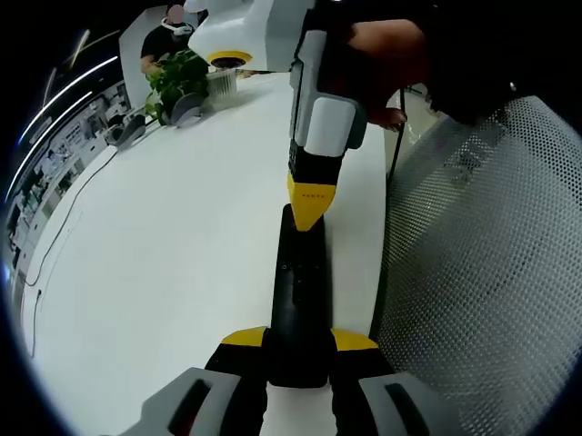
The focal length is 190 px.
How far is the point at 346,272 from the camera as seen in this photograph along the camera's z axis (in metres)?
0.149

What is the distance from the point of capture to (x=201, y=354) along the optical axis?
10.7cm

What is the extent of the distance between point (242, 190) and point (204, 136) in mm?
222

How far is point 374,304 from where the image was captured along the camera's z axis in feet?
0.431

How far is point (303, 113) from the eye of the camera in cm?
7.6

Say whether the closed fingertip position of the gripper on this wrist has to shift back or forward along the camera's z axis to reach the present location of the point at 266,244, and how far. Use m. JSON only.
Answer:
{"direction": "forward", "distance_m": 0.041}

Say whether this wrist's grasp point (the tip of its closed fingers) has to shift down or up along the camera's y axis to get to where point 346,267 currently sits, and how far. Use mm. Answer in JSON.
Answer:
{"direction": "up", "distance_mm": 23}

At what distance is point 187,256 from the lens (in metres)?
0.157

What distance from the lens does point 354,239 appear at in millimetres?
168

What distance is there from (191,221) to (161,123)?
0.495 m

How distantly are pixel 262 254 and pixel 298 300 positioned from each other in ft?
0.198

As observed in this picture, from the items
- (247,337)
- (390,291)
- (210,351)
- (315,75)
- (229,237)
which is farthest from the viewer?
(229,237)

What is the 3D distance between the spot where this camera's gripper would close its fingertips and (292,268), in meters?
0.028

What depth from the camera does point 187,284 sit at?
14.1 cm

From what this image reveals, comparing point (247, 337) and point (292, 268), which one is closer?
point (247, 337)

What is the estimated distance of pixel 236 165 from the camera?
9.48 inches

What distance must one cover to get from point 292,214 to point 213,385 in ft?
0.452

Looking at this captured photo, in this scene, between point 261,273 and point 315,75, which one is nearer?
point 315,75

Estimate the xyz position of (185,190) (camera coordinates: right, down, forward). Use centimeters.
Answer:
(-15.2, -5.7, 21.5)

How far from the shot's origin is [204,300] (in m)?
0.134

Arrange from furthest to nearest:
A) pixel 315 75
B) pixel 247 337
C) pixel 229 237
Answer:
pixel 229 237, pixel 247 337, pixel 315 75

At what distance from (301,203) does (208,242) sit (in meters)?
0.103

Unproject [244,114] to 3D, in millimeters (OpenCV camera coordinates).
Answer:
(-135, -283, 380)

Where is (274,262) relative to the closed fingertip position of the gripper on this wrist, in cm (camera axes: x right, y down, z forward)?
(-1.9, -2.7, 3.1)

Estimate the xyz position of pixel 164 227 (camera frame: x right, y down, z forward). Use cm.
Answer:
(-15.5, -0.7, 17.8)

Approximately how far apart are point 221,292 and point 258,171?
15.6 cm

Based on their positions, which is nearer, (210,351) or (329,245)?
(210,351)
